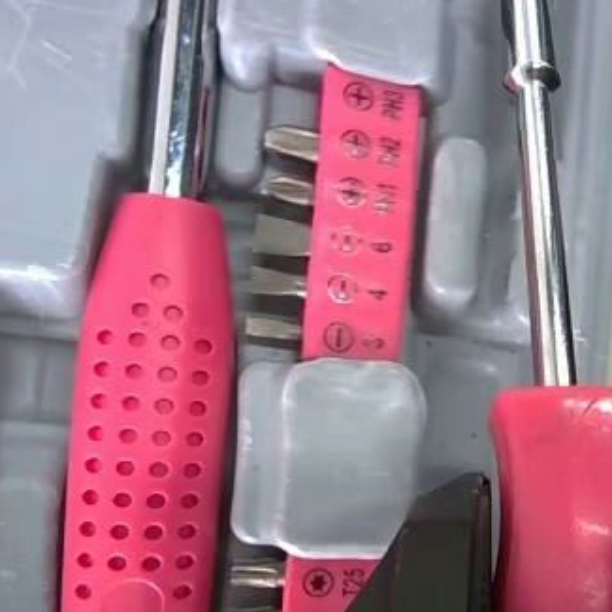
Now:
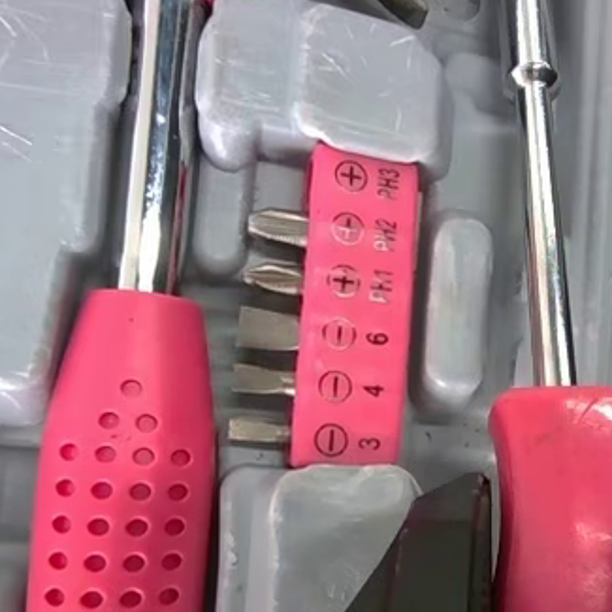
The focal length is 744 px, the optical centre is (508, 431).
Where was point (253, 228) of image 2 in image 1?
[269, 143]
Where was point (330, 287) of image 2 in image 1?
[339, 198]
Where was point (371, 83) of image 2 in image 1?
[378, 11]
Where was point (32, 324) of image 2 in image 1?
[73, 223]
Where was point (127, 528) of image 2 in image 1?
[155, 406]
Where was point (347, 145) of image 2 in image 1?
[355, 68]
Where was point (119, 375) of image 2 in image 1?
[149, 269]
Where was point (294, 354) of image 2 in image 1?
[306, 260]
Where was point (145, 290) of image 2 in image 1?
[173, 196]
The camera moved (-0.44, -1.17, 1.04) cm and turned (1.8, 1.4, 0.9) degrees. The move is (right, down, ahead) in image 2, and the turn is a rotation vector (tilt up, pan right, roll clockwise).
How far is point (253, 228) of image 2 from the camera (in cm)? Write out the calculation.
Match in image 1: (269, 143)
Lens distortion: small
Without the rotation = (269, 143) rotated by (-1.8, -1.4, -0.9) degrees = (247, 171)
Shift in y = 171 − 228 = -57 px
Pixels from centre = 171 − 431 = -260 px
Depth = (focal length × move down − pixels from centre × move ahead) / shift = (744 × (-1.17) − (-260) × 1.04) / (-57) = (-870.48 − (-270.4)) / (-57) = -600.08 / (-57) = 10.5 cm
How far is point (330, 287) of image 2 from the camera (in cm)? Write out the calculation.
Match in image 1: (339, 198)
Lens distortion: small
Without the rotation = (339, 198) rotated by (-1.8, -1.4, -0.9) degrees = (318, 225)
Shift in y = 225 − 287 = -62 px
Pixels from centre = 225 − 431 = -206 px
Depth = (focal length × move down − pixels from centre × move ahead) / shift = (744 × (-1.17) − (-206) × 1.04) / (-62) = (-870.48 − (-214.24)) / (-62) = -656.24 / (-62) = 10.6 cm
